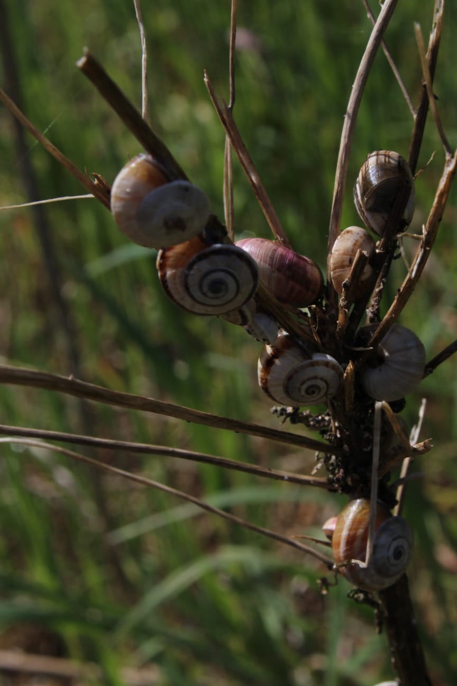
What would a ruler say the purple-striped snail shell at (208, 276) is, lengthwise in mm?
Roughly 17 mm.
